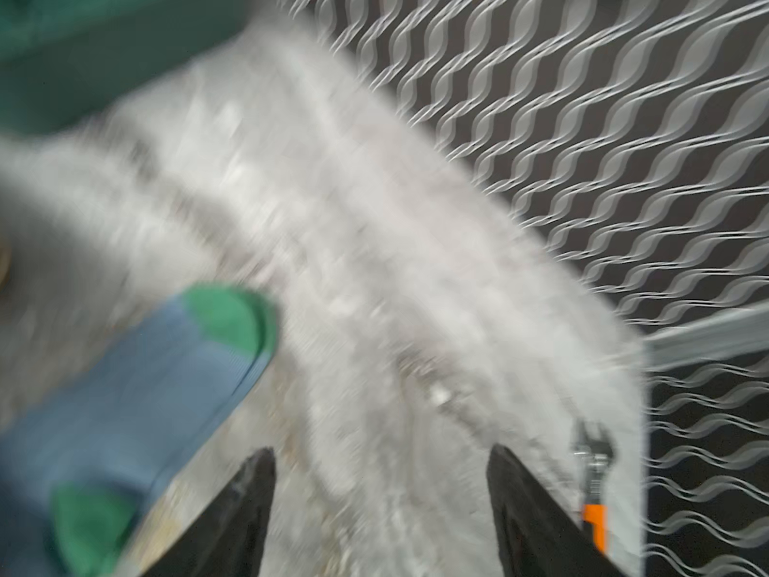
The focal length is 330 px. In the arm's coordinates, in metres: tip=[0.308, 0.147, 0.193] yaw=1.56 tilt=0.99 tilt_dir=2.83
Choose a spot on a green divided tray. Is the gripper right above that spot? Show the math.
Green divided tray: pixel (38, 63)
Spot straight below the gripper: (277, 459)
Gap right in the image ≈ -0.200 m
Gap up in the image ≈ 0.234 m
Image right, in the arm's axes = (cos(yaw), sin(yaw)) = (cos(1.56), sin(1.56)) = (0.011, 1.000)
Image up, in the arm's axes = (-sin(yaw), cos(yaw)) = (-1.000, 0.011)
Move = gap right × image right + gap up × image up = -0.200 × (0.011, 1.000) + 0.234 × (-1.000, 0.011) = (-0.236, -0.197) m
Target = tip + move = (0.308, 0.147) + (-0.236, -0.197) = (0.072, -0.050) m
Length of the move = √((-0.236)² + (-0.197)²) = 0.307 m
Lined up (within 0.02 m)? 0.307 ≥ 0.02, so no
